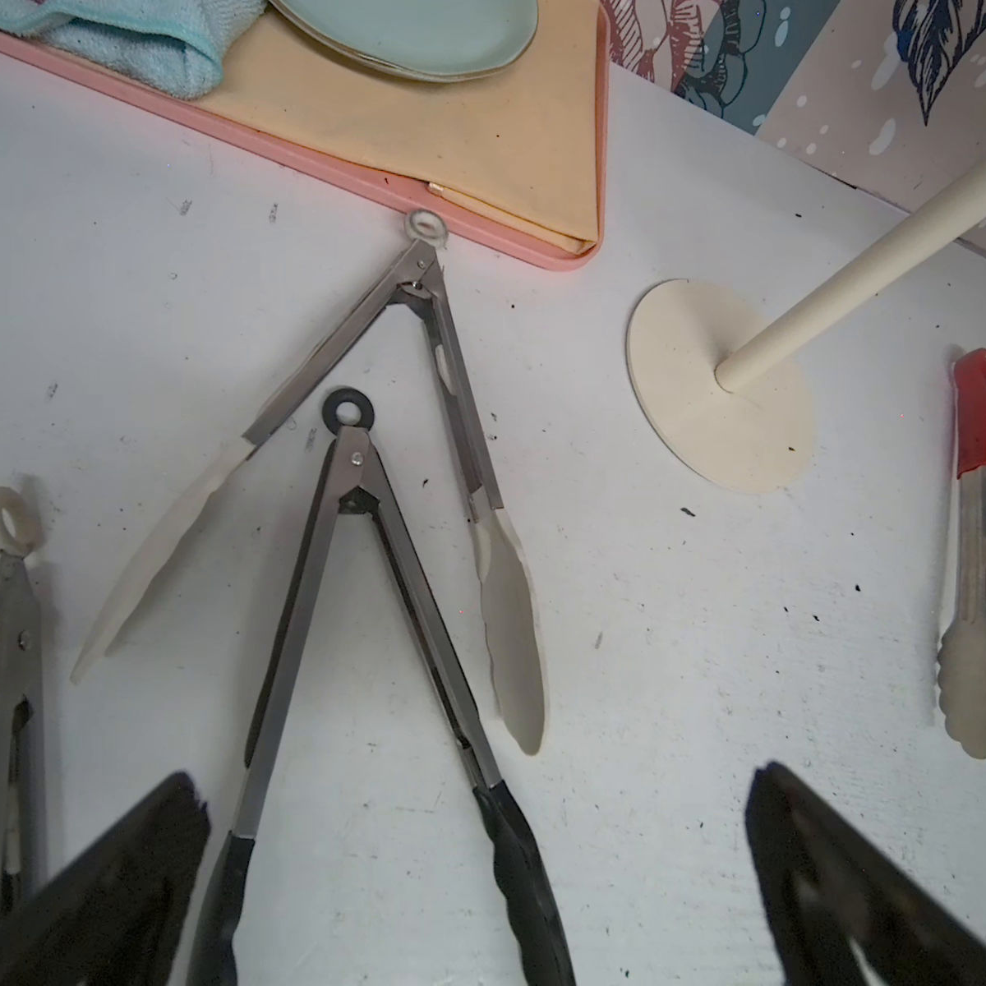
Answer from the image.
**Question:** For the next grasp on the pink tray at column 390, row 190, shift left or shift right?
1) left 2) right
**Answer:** 1

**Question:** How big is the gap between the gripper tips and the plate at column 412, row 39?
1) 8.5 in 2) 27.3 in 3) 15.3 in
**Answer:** 3

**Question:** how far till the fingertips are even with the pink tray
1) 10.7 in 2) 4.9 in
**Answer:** 1

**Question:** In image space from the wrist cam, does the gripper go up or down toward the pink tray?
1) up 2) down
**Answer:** 1

